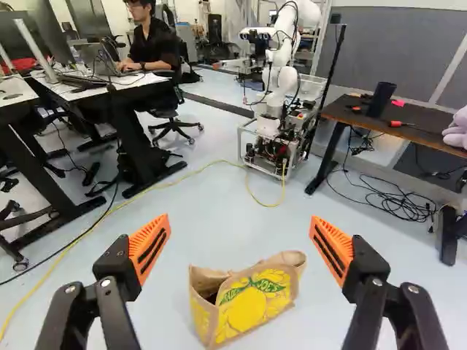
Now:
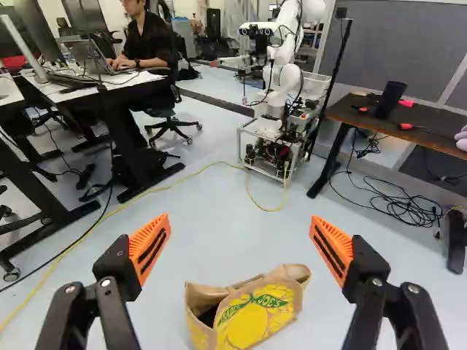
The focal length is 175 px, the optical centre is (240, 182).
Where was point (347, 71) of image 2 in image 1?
[342, 74]
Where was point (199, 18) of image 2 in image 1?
[201, 23]
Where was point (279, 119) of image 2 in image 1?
[278, 119]
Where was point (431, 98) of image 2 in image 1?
[422, 98]
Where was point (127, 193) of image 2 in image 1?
[132, 189]
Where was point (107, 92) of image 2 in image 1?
[116, 92]
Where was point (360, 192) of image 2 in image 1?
[355, 189]
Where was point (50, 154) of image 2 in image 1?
[56, 153]
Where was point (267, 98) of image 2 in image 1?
[266, 99]
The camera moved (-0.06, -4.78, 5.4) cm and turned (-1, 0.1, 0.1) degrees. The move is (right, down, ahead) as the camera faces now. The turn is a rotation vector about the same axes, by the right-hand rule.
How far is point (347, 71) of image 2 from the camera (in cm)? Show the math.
Same point in image 1: (342, 74)
Lens distortion: small
Without the rotation = (342, 74) rotated by (1, -0.1, -0.1) degrees = (343, 70)
Parallax in x = 343 − 347 = -4 px, too small to triangulate
Depth ≈ 127.8 cm
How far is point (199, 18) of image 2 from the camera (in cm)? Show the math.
Same point in image 1: (201, 23)
Lens distortion: small
Without the rotation = (201, 23) rotated by (1, -0.1, -0.1) degrees = (200, 17)
Parallax in x = 200 − 199 = 1 px, too small to triangulate
Depth ≈ 576.5 cm
